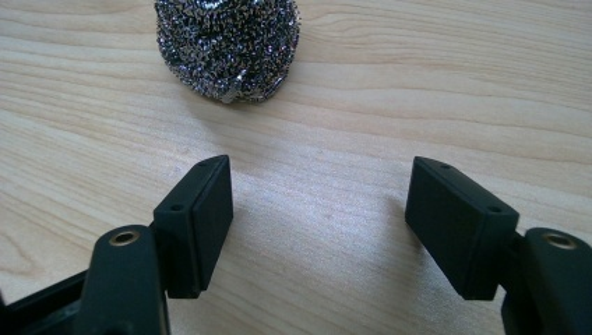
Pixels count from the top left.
From the lens, the steel scourer at (226, 46) is about 10.2 cm away.
Seen from the camera, the point at (312, 131) lies at a depth of 12.6 cm.
The camera depth at the point at (499, 158) is 12.3 cm.
When the point at (126, 36) and the point at (372, 258) are compared by distance to the camera, the closer is the point at (372, 258).
In camera coordinates, the point at (42, 250) has a depth of 10.3 cm.
